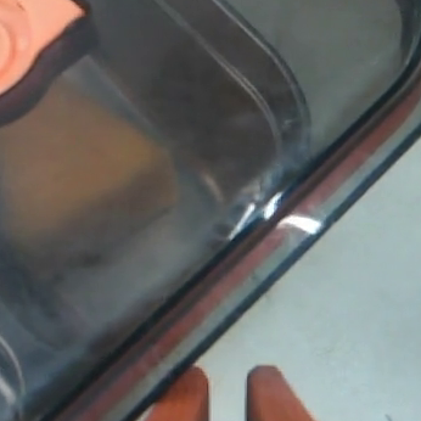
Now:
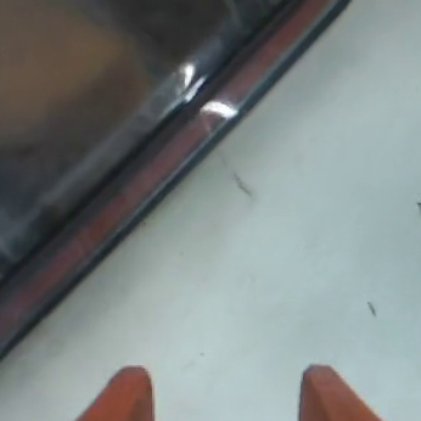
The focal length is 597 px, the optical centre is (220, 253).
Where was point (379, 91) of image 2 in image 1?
[408, 194]
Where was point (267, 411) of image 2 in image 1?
out of view
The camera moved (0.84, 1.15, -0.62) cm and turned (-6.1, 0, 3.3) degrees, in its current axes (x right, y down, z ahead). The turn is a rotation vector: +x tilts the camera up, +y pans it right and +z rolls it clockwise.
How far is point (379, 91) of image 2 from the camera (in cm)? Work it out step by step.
Same point in image 1: (408, 194)
Lens distortion: small
Without the rotation = (408, 194) rotated by (6.1, 0, -3.3) degrees = (406, 118)
Shift in x = 406 - 379 = 27 px
Pixels from centre = 406 - 220 = 186 px
Depth = (focal length * move right - pixels from centre * move ahead) / shift = (597 * 0.84 - 186 * (-0.62)) / 27 = (501.48 - (-115.32)) / 27 = 616.8 / 27 = 22.8 cm
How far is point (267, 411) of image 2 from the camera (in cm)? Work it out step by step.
Same point in image 1: out of view, so can't triangulate
Estimated depth: about 19.5 cm
